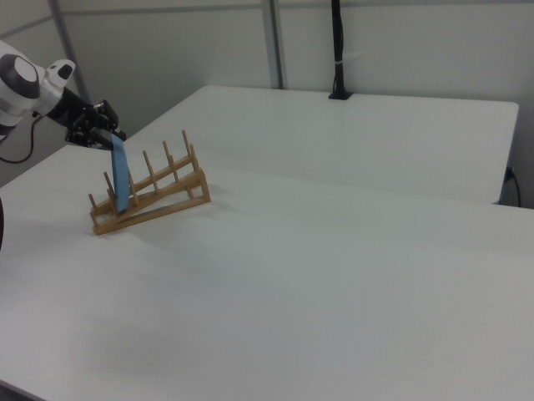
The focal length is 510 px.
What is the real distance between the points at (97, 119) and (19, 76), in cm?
23.2
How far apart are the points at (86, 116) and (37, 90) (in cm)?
17.6
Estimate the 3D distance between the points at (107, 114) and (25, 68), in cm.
21.1
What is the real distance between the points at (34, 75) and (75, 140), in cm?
23.0
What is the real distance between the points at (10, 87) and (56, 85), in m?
0.145
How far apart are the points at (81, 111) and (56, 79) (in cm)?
8.3
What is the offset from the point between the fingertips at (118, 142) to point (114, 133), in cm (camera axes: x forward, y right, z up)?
-3.8, 0.3, 1.7
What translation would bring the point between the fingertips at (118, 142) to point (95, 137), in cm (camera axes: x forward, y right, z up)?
-2.4, -4.6, 0.9
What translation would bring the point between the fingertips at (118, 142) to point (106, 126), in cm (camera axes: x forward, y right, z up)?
-5.8, -1.0, 3.0
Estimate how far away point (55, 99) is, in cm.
105.6
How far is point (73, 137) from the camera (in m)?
1.169
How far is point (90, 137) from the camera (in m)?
1.171
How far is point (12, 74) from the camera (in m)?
0.923
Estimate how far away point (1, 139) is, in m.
0.982
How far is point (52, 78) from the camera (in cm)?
105.1
